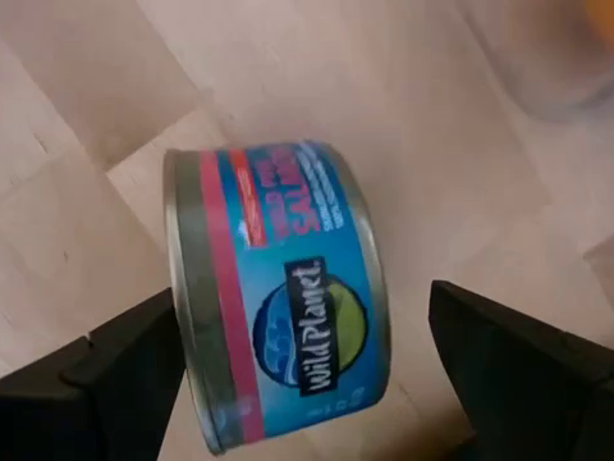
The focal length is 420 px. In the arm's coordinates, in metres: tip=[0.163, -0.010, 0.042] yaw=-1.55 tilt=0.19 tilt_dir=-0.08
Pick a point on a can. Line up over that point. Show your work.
Can: at (275, 290)
Where the gripper would land: (317, 299)
Error right in the image: about -0.012 m
Error up in the image: about 0.011 m
Image right, in the arm's axes = (cos(yaw), sin(yaw)) = (cos(-1.55), sin(-1.55)) = (0.021, -1.000)
Image up, in the arm's axes = (-sin(yaw), cos(yaw)) = (1.000, 0.021)
Move = error right * image right + error up * image up = -0.012 * (0.021, -1.000) + 0.011 * (1.000, 0.021) = (0.011, 0.012) m
New position = tip + move = (0.163, -0.010) + (0.011, 0.012) = (0.174, 0.002) m
Distance to move = sqrt(0.011^2 + 0.012^2) = 0.016 m
Lined up before the move (within 0.02 m)? 0.016 < 0.02, so yes
